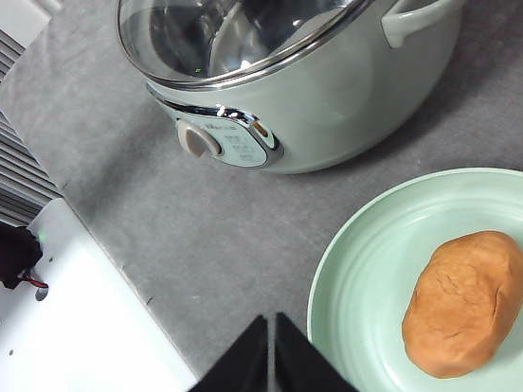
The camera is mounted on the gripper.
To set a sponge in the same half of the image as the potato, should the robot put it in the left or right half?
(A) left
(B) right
B
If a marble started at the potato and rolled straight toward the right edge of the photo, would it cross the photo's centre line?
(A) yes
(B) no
B
